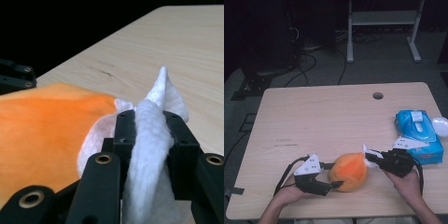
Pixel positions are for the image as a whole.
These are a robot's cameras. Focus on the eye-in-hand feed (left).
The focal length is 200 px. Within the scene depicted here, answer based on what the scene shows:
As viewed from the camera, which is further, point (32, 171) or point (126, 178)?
point (32, 171)

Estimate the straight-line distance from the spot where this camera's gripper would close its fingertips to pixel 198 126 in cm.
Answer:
13.6

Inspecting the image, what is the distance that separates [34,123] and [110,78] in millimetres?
257

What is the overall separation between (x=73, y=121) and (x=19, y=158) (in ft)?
0.11

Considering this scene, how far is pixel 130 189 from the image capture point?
0.07 m

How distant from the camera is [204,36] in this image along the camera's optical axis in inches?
14.79

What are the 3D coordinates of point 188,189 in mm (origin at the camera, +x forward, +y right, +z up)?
(74, 29, -29)

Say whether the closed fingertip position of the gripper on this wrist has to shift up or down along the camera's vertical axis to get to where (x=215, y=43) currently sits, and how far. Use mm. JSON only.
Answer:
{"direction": "up", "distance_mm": 127}

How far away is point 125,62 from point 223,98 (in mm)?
220

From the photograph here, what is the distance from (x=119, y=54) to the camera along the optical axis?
448 mm

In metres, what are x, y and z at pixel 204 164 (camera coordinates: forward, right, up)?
(0.064, 0.030, -0.017)

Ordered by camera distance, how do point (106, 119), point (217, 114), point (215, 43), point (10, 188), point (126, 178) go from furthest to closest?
point (215, 43)
point (217, 114)
point (106, 119)
point (10, 188)
point (126, 178)

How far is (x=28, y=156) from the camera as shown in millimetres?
105

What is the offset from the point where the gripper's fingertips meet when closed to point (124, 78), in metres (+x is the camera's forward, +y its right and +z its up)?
(0.249, 0.006, 0.067)

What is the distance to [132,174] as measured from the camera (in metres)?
0.07

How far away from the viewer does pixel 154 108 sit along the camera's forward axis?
0.313ft

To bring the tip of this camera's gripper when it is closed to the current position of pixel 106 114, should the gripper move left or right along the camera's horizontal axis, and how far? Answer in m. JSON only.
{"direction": "left", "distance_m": 0.021}

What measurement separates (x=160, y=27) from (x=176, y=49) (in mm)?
148

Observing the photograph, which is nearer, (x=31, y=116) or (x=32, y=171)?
(x=32, y=171)

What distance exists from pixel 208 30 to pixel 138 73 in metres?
0.18

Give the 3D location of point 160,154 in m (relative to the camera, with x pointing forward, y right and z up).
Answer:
(0.073, 0.018, -0.016)

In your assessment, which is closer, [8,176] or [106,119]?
[8,176]

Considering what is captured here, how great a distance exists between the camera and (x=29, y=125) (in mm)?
133

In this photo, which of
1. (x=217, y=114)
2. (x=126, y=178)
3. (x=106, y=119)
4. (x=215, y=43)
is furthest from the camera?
(x=215, y=43)

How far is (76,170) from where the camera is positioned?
107mm

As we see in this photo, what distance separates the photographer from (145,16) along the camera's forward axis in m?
0.60
